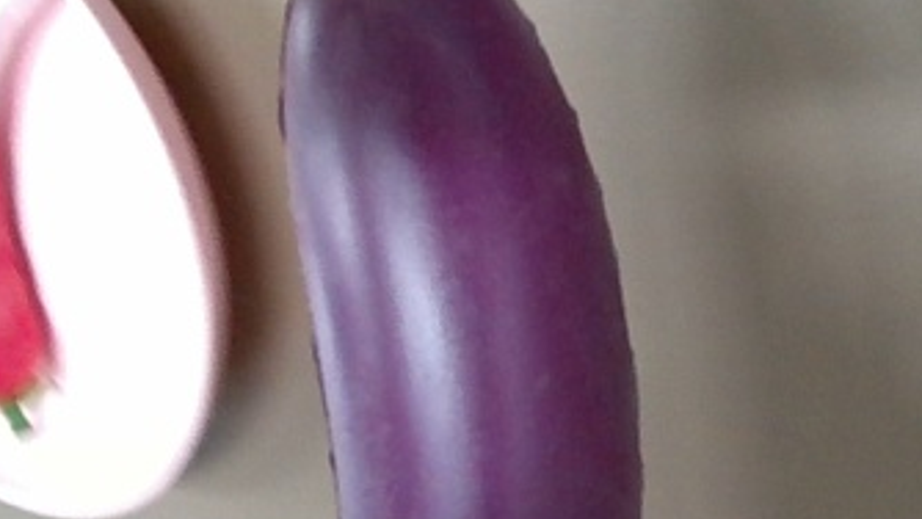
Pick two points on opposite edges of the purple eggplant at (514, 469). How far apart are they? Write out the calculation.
True span ≈ 3.2 cm
Endpoints: (337, 481), (637, 461)
Span in pixels = √((637 - 337)² + (481 - 461)²) = 301 px
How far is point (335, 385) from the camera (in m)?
0.11
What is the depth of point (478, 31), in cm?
10.7
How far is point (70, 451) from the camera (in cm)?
35.0
